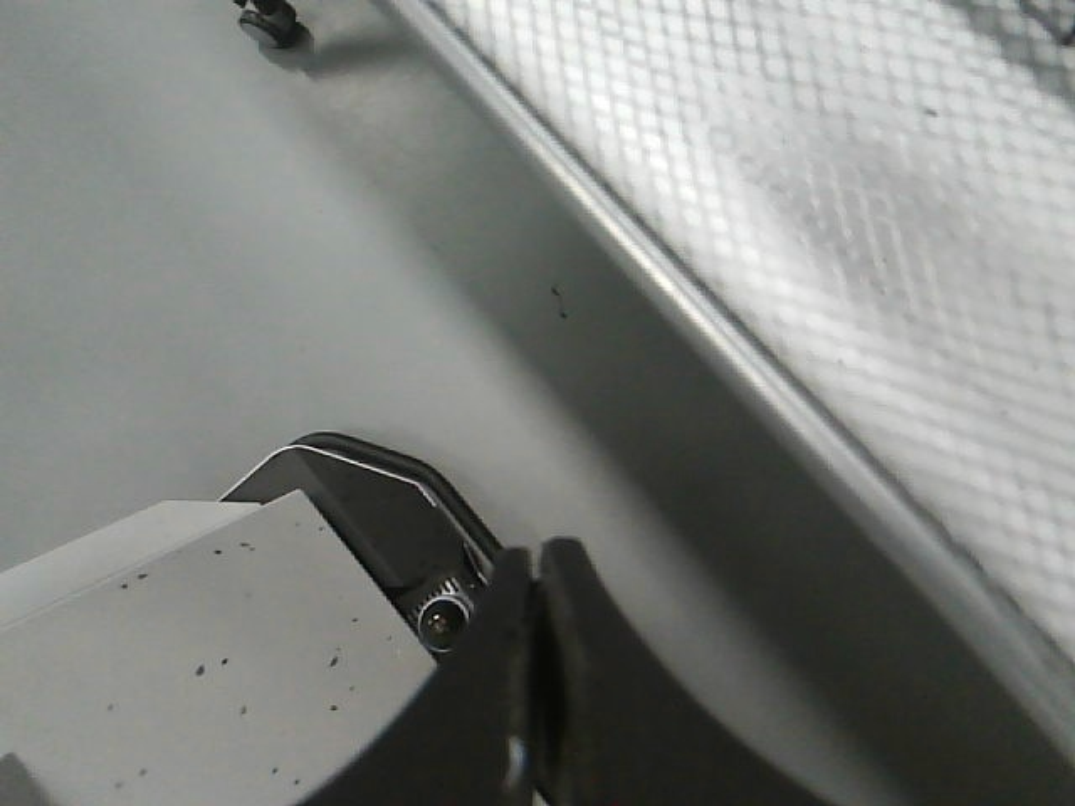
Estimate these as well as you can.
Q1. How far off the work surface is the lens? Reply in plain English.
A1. The camera is at 8.5 in.

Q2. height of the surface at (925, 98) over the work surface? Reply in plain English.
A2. Its height is 0.0 in.

